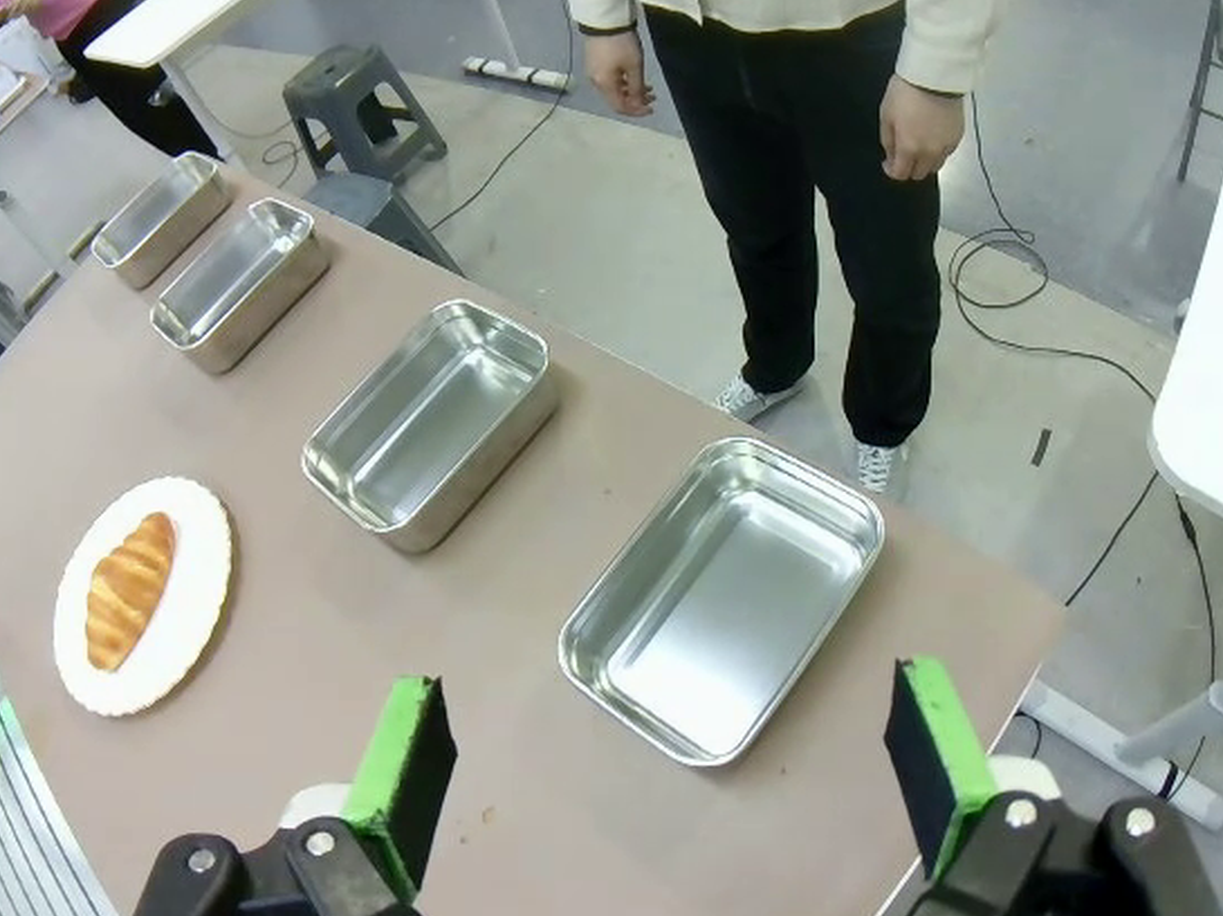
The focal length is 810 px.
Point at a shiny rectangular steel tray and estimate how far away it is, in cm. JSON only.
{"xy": [707, 616], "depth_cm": 50.5}
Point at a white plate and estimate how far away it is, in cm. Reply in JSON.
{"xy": [180, 629], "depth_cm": 57.4}
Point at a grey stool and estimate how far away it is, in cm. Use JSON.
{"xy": [335, 90], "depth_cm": 193.4}
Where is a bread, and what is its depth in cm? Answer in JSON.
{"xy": [129, 578], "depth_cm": 58.5}
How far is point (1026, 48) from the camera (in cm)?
211.8
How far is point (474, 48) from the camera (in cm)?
270.9
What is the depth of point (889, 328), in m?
1.185
